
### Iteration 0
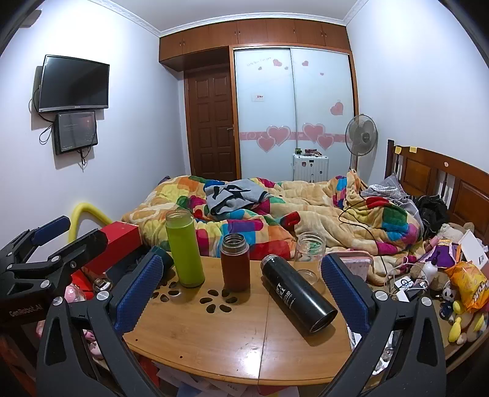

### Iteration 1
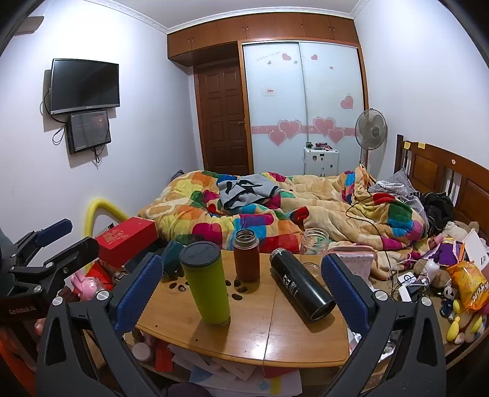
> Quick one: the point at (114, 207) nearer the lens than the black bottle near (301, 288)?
No
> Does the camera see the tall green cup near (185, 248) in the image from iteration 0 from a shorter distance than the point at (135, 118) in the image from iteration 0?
Yes
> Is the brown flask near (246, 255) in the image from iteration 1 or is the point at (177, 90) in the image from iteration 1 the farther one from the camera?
The point at (177, 90) in the image from iteration 1
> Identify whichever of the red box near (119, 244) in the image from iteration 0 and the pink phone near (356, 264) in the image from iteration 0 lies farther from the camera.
The red box
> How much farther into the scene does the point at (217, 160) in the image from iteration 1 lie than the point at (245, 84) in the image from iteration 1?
Around 117.7 centimetres
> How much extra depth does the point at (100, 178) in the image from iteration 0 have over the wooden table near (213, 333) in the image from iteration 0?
Around 102.1 centimetres
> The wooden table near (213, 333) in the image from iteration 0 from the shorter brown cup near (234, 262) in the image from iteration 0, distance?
Around 15.1 centimetres
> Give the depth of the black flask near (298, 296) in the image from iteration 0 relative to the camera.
Around 30.6 centimetres
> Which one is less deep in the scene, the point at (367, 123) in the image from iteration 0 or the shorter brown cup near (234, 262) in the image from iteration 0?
The shorter brown cup near (234, 262) in the image from iteration 0
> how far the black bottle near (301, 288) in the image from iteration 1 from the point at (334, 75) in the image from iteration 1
Around 243.3 centimetres
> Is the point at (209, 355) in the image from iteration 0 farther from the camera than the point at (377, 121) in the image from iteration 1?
No
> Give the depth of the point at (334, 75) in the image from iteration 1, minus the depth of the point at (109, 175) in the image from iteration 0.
28.0 centimetres
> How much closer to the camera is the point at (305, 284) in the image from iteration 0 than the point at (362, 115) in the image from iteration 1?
108.7 centimetres
